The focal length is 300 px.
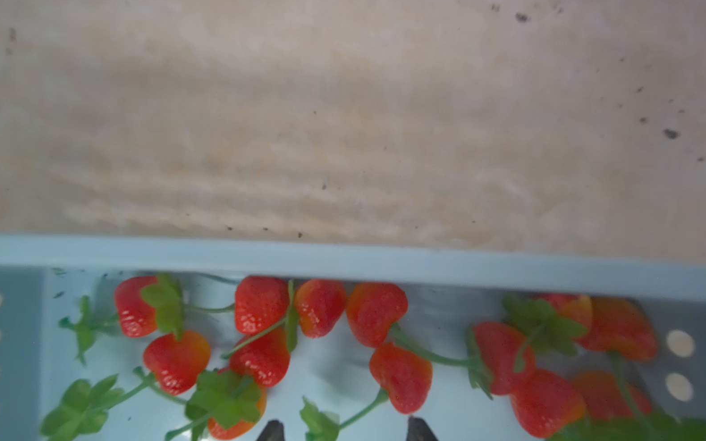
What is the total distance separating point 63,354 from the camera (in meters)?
0.137

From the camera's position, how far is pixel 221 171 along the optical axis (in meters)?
0.141

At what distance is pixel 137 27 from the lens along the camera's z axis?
0.149 m

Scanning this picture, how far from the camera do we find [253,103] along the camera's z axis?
14.3 centimetres

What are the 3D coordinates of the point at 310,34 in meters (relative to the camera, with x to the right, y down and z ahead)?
(-0.019, -0.078, 0.144)

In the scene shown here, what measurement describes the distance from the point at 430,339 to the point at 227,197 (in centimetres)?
10.9

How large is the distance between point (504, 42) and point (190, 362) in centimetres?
18.6

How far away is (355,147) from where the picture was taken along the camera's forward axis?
0.139m

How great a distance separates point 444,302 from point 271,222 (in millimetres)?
84

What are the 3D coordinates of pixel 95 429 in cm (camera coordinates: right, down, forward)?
(-10.8, 8.2, 11.7)

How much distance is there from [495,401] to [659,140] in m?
0.124

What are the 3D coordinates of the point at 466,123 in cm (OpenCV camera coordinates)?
(5.0, -3.9, 13.7)

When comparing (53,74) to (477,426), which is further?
(53,74)

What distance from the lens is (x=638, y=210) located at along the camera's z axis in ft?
0.426

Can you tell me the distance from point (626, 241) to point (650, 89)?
61mm

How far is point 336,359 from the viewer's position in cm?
13.0

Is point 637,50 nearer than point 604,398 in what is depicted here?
No

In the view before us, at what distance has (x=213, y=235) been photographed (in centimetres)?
13.8

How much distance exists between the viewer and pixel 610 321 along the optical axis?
0.114 meters

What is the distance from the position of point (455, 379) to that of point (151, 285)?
13.7 cm

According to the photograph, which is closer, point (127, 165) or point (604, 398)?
point (604, 398)
